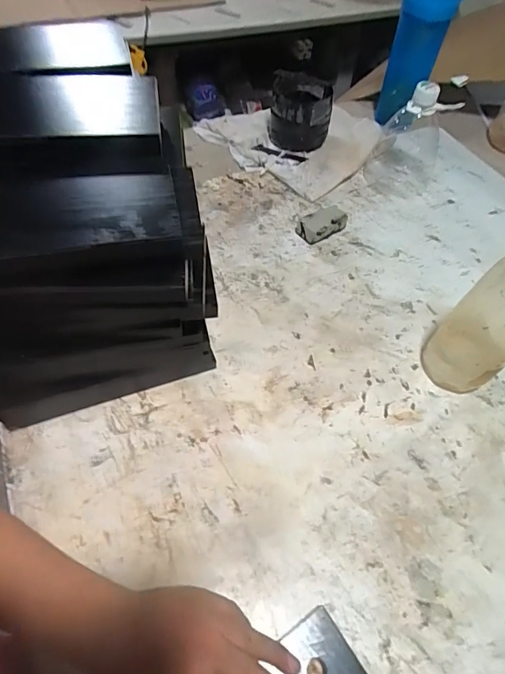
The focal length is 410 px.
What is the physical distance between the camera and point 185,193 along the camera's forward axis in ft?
1.04

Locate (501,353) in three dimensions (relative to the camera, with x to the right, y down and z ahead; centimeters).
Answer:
(23.7, 1.5, 39.2)

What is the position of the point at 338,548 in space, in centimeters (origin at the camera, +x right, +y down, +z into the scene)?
(7.7, 18.9, 36.9)

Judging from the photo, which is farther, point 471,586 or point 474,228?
point 474,228

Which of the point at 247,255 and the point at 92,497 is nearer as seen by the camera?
the point at 92,497

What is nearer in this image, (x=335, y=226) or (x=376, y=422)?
(x=376, y=422)

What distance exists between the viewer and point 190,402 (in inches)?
17.41

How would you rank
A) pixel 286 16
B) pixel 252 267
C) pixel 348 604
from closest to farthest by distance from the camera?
pixel 348 604, pixel 252 267, pixel 286 16

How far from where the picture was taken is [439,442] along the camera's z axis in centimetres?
43.3

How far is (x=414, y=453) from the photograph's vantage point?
425 millimetres

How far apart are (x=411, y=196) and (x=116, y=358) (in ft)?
1.77

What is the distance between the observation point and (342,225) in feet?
1.98

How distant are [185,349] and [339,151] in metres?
0.50

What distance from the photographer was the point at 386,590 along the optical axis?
35.3cm

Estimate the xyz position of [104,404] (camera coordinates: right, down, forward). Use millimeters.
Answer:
(-155, 70, 431)

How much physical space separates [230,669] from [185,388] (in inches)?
9.77

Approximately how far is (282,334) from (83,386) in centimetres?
23.0

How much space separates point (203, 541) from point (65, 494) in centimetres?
13.4

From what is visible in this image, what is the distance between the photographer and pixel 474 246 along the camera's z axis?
2.009 ft

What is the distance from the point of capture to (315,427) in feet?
1.43

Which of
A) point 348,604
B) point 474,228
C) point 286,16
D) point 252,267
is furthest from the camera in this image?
point 286,16

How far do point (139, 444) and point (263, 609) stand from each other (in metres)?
0.18

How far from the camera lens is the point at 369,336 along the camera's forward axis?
50.9 centimetres
